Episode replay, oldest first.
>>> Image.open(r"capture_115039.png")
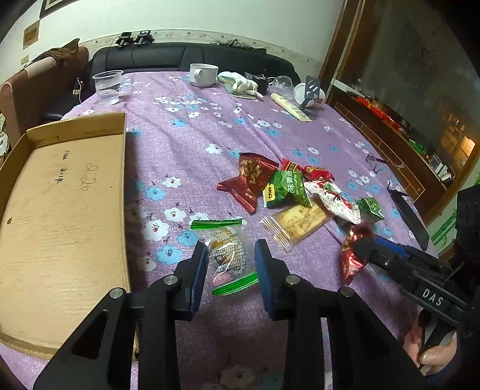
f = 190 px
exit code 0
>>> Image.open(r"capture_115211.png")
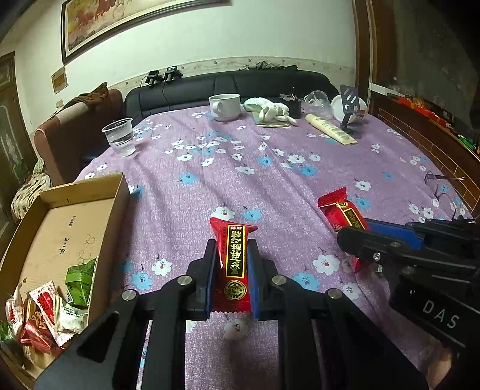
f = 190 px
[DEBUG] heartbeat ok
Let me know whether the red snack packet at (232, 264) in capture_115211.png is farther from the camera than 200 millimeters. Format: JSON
{"answer": false}
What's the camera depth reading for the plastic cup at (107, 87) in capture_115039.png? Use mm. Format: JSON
{"answer_mm": 289}
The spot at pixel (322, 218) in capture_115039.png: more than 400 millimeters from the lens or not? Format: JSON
{"answer": false}
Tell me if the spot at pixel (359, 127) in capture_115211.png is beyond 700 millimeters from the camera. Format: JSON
{"answer": false}
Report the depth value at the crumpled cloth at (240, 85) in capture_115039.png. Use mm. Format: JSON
{"answer_mm": 449}
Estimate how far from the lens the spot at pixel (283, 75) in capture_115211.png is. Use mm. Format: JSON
{"answer_mm": 1211}
